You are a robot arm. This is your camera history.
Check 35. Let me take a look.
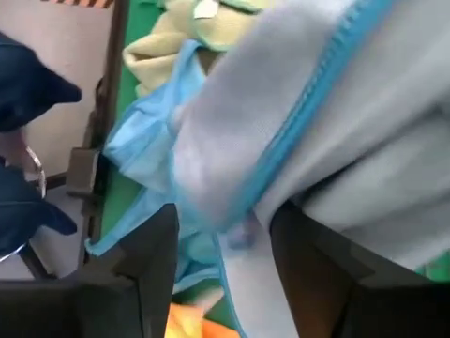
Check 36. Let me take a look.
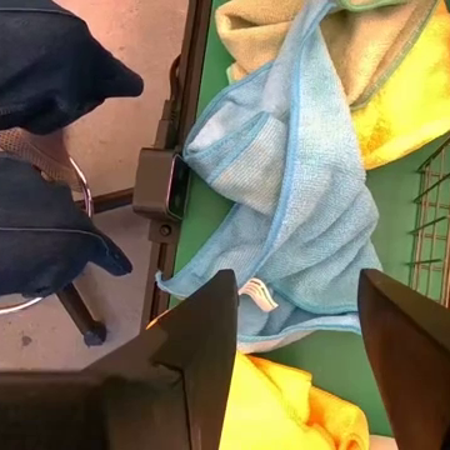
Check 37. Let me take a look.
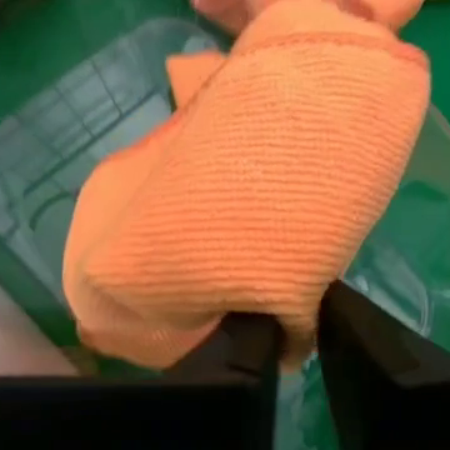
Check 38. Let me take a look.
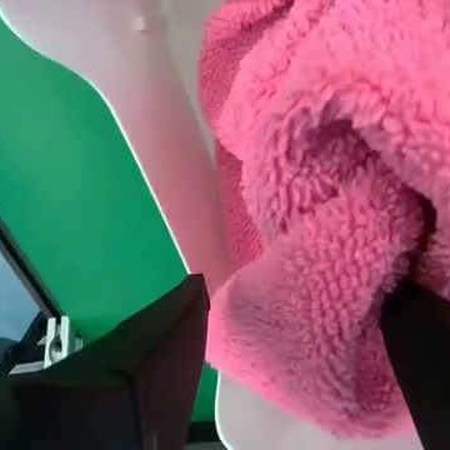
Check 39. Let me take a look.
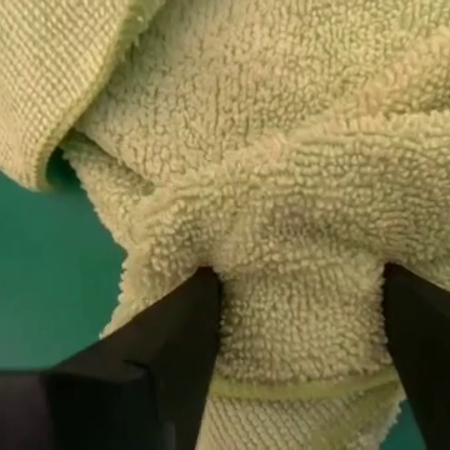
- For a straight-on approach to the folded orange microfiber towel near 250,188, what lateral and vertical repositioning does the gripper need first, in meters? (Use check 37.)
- left by 0.012 meters, up by 0.032 meters
